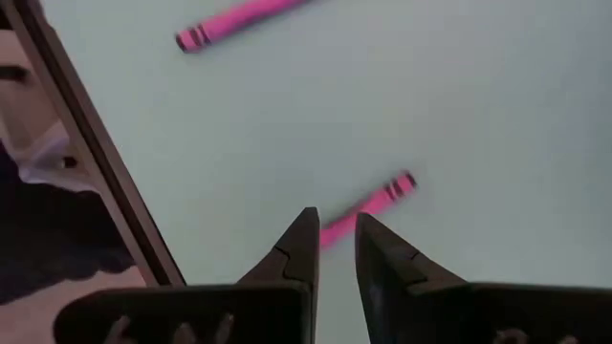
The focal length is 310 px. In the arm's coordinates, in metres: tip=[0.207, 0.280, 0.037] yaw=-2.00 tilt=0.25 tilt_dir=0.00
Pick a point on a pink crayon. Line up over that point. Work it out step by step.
Pink crayon: at (398, 189)
Where the gripper would land: (338, 201)
Offset right in the picture ≈ 0.028 m
Offset up in the picture ≈ 0.006 m
Picture right, in the arm's axes = (cos(yaw), sin(yaw)) = (cos(-2.00), sin(-2.00)) = (-0.416, -0.909)
Picture up, in the arm's axes = (-sin(yaw), cos(yaw)) = (0.909, -0.416)
Move = offset right × picture right + offset up × picture up = 0.028 × (-0.416, -0.909) + 0.006 × (0.909, -0.416) = (-0.006, -0.028) m
Target = tip + move = (0.207, 0.280) + (-0.006, -0.028) = (0.201, 0.252) m
Distance to move = √((-0.006)² + (-0.028)²) = 0.029 m
Lined up to begin with (within 0.02 m)? 0.029 ≥ 0.02, so no
